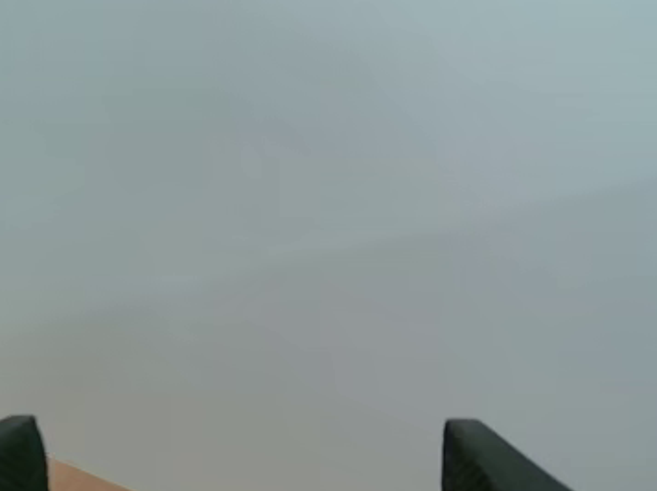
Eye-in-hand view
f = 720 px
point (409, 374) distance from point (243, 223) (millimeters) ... 157
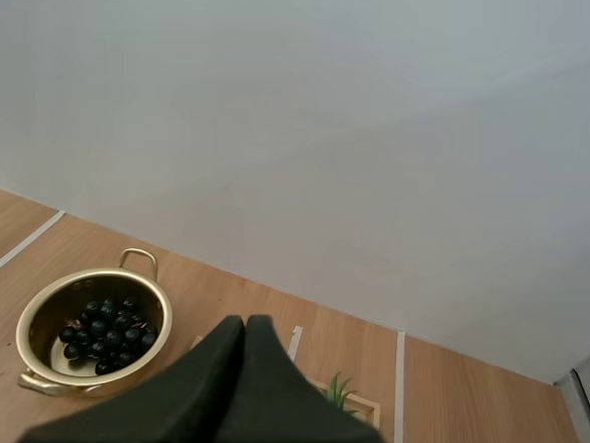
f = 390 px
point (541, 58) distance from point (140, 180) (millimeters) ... 522
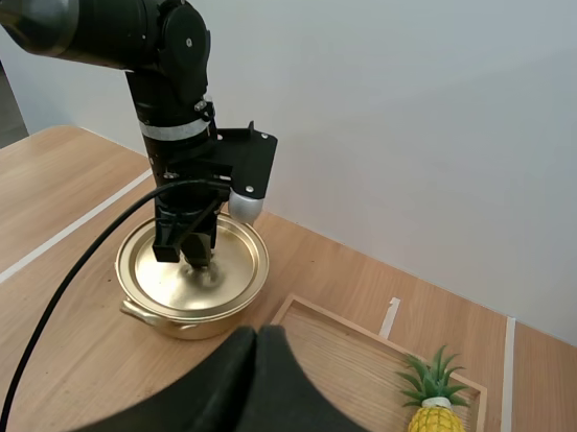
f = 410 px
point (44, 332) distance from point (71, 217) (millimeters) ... 192
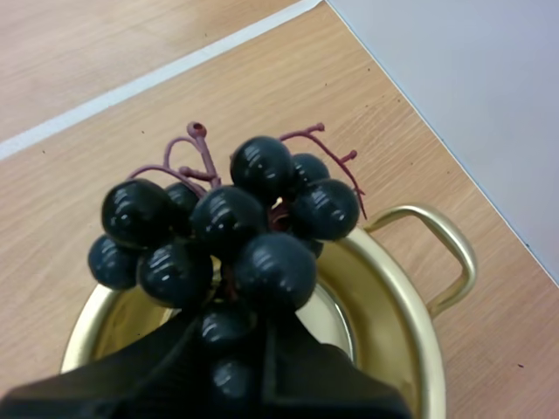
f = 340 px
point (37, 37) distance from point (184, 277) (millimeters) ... 283
